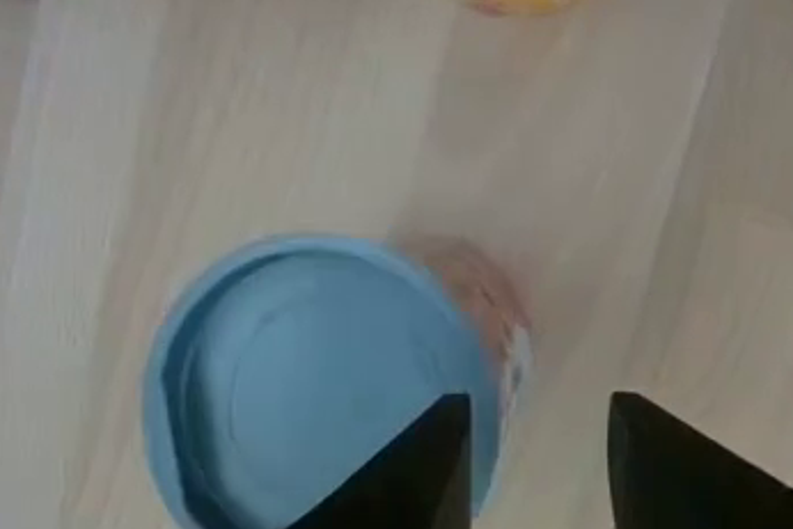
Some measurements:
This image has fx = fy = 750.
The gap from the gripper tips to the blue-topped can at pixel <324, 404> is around 43 millimetres.
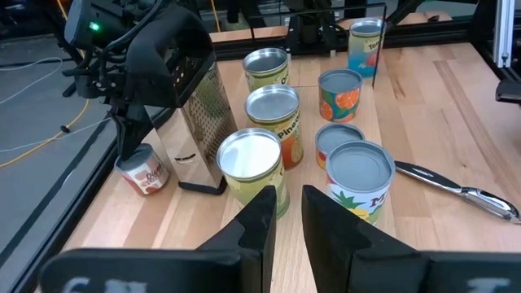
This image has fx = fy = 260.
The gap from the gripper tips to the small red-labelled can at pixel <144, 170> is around 349 millimetres.
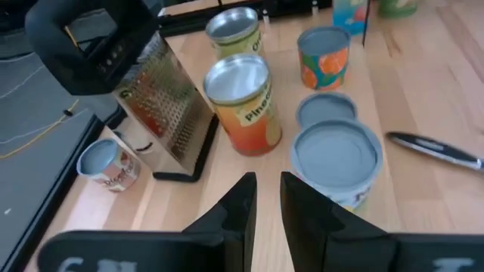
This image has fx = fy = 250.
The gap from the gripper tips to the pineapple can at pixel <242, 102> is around 126 millimetres.
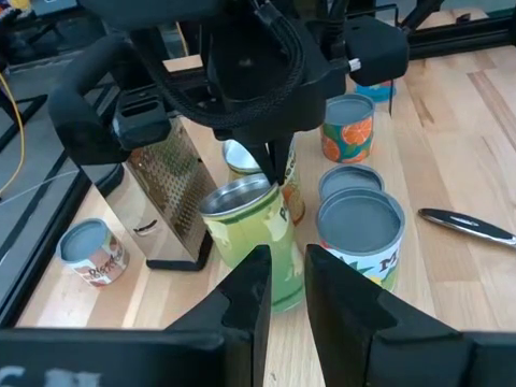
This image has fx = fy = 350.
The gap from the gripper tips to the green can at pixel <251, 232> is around 147 millimetres.
